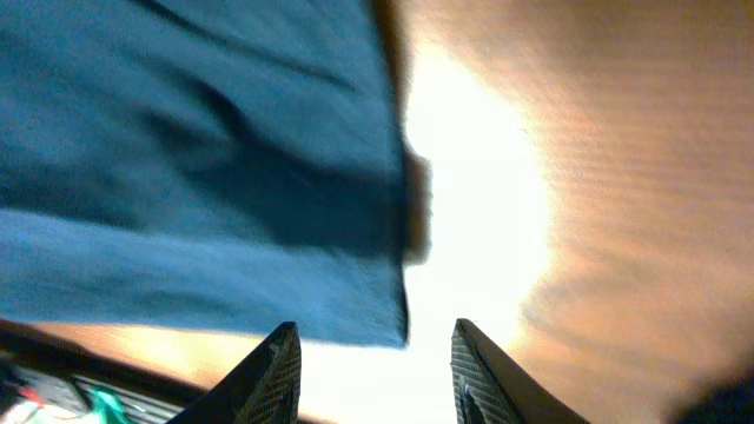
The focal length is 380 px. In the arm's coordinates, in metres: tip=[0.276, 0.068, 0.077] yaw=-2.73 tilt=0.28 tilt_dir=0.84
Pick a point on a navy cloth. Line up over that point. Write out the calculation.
Navy cloth: at (203, 184)
Going straight down, the gripper lands at: (427, 186)
Offset right in the picture ~ -0.117 m
Offset up in the picture ~ -0.013 m
Picture right, in the arm's axes = (cos(yaw), sin(yaw)) = (cos(-2.73), sin(-2.73)) = (-0.916, -0.400)
Picture up, in the arm's axes = (-sin(yaw), cos(yaw)) = (0.400, -0.916)
Move = offset right * picture right + offset up * picture up = -0.117 * (-0.916, -0.400) + (-0.013) * (0.400, -0.916) = (0.102, 0.059) m
Target = tip + move = (0.276, 0.068) + (0.102, 0.059) = (0.378, 0.127) m
Length of the move = sqrt(0.102**2 + 0.059**2) = 0.118 m
Lined up already (within 0.02 m)? 0.118 >= 0.02, so no
